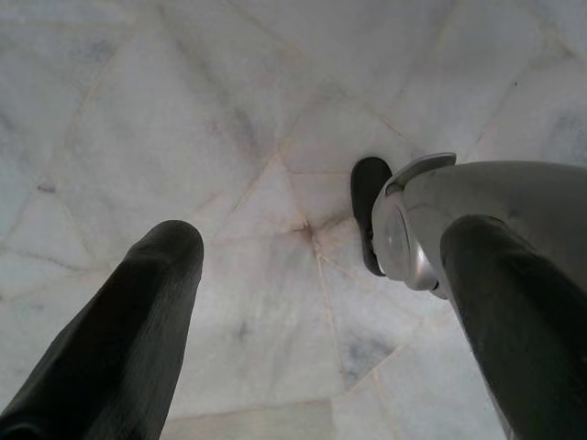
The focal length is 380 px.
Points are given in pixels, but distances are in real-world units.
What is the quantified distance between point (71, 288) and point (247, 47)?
497 mm

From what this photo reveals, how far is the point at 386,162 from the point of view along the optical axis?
57.7cm

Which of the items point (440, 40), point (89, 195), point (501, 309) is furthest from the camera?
point (89, 195)

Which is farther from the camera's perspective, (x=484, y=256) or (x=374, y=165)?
(x=374, y=165)

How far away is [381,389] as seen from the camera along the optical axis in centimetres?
63.7

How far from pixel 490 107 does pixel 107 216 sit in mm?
634

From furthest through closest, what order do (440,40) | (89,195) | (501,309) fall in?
(89,195) > (440,40) > (501,309)

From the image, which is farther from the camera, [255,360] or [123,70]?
[255,360]

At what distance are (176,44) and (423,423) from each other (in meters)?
0.748

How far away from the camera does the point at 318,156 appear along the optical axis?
58.1cm

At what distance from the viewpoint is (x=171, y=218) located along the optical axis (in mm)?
613

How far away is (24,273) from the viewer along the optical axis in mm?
629

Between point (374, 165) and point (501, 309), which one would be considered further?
point (374, 165)

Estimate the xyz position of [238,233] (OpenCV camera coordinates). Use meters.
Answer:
(-0.094, 0.022, 0.608)

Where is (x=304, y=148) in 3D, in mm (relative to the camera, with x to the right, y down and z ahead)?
(12, -112, 580)

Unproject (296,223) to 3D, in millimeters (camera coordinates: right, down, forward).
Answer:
(1, 6, 600)

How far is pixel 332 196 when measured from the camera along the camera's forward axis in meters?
0.590

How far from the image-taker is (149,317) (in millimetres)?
65

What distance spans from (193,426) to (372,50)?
2.302 feet

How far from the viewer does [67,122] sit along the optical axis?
0.593m

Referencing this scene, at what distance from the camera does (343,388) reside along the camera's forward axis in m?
0.640

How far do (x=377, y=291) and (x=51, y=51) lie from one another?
642 millimetres

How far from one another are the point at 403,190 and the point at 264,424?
55.9cm
